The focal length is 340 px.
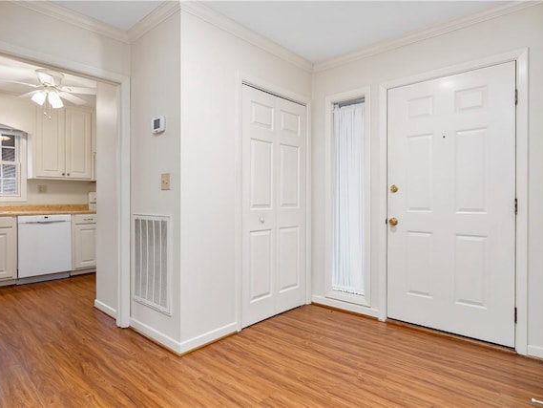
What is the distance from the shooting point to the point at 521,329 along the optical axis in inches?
93.9

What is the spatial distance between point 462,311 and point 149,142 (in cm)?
277

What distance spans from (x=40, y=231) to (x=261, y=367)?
3.77 metres

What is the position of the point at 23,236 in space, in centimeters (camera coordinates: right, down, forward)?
(-317, 41, 424)

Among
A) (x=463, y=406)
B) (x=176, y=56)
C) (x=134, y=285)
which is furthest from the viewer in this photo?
(x=134, y=285)

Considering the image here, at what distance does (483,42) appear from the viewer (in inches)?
101

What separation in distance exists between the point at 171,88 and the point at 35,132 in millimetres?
3474

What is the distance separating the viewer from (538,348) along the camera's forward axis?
233cm

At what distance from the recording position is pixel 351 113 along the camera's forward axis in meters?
3.47

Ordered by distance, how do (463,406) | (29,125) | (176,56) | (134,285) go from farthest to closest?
1. (29,125)
2. (134,285)
3. (176,56)
4. (463,406)

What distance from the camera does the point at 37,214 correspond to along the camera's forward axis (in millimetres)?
4368

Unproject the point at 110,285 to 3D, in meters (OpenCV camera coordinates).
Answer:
(-1.50, 0.75, 3.11)

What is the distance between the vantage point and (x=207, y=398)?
183 cm

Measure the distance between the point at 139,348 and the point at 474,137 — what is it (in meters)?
2.94

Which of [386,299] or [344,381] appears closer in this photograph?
[344,381]

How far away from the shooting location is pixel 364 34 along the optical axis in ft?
9.40

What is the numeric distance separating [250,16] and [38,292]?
377cm

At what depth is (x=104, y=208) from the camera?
3.23m

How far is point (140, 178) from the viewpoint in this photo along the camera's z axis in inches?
107

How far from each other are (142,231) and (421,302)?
237cm

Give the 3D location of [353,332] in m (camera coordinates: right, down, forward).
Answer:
(0.67, 1.05, 2.79)

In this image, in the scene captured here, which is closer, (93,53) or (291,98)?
(93,53)
